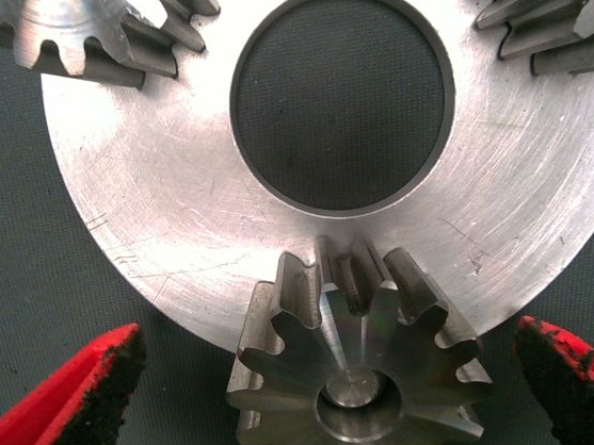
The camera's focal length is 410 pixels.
How far does the camera sit from the silver disc located at 163,193? Answer in a sentence.
Answer:
Its depth is about 9.9 centimeters.
How far does the camera sit from the spot at pixel 383,31? Answer in a sentence.
Answer:
Its depth is about 9.3 centimeters.
How far does the camera sit from the spot at pixel 0,17? Answer in a sentence.
Answer:
Its depth is about 6.6 centimeters.
How far does the camera sit from the spot at pixel 497,310? Answer in a sentence.
Answer:
Its depth is about 10.5 centimeters.
How far does the camera sit from the spot at pixel 331,323? Answer in a sentence.
Answer:
Its depth is about 7.6 centimeters.
